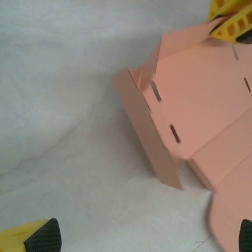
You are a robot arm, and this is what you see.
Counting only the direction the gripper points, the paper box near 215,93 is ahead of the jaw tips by 8.1 inches.
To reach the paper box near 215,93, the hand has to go right.
